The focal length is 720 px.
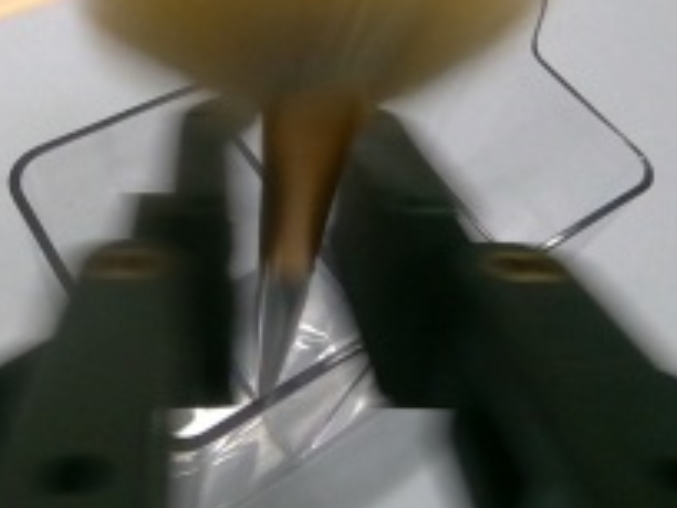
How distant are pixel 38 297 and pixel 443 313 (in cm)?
16.9

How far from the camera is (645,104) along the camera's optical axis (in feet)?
1.024

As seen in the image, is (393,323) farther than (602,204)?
No

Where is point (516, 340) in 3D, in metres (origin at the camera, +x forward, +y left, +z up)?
(0.072, -0.017, -0.008)

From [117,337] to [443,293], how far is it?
3.7cm

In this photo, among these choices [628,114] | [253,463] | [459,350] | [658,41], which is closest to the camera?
[459,350]

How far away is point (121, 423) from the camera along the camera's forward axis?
2.33 inches

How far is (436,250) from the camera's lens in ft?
0.286

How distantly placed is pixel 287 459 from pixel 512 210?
0.125 meters

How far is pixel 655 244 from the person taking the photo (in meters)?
0.277

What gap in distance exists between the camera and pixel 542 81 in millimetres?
308

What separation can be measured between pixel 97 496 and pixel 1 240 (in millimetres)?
194

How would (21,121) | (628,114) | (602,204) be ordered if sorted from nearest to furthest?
1. (21,121)
2. (602,204)
3. (628,114)

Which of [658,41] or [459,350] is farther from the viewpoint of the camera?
[658,41]

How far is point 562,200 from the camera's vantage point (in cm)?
27.8

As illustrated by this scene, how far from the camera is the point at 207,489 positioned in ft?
0.638

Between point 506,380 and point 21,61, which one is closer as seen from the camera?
point 506,380

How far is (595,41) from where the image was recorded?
1.070ft

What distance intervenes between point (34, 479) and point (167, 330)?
2.2 cm

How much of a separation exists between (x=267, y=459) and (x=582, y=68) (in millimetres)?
215

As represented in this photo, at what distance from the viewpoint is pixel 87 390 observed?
0.204 feet

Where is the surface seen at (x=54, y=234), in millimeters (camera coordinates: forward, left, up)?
(225, 92, 6)

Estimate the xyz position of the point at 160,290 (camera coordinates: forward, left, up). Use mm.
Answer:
(77, 19, -4)
